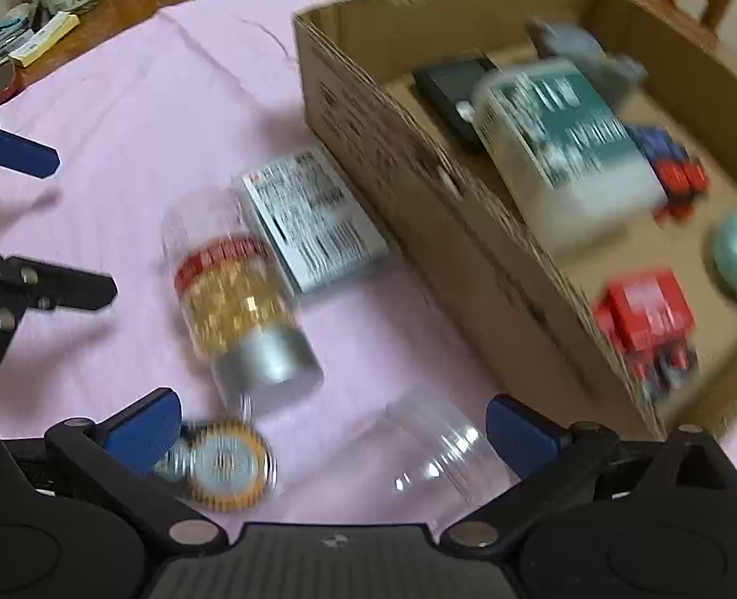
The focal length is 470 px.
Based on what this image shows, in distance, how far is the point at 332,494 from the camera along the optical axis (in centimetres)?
17.7

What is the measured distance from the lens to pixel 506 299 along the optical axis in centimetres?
15.6

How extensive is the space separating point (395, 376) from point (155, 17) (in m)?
0.383

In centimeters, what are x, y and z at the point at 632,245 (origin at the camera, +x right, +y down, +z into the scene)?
(13.7, -2.7, 21.7)

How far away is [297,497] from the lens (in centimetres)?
17.6

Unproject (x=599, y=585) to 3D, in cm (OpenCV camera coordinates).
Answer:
(2.8, 3.4, 4.4)

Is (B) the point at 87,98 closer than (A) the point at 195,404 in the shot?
No

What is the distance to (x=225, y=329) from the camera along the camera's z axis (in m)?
0.163

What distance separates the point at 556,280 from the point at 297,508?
128 mm

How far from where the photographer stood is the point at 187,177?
0.826 ft

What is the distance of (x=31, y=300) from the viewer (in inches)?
5.29

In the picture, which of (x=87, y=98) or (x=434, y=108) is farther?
(x=87, y=98)

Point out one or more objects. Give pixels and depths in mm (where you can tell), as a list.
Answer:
- capsule bottle [240,295]: 168 mm
- clear jar [428,461]
- tin [227,464]: 171 mm
- box [479,257]: 162 mm

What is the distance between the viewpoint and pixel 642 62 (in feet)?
0.909

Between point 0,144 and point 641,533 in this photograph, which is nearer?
point 641,533

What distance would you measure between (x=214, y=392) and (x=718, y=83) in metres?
0.357

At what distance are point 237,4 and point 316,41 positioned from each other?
23.1cm

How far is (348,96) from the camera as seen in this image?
0.192m
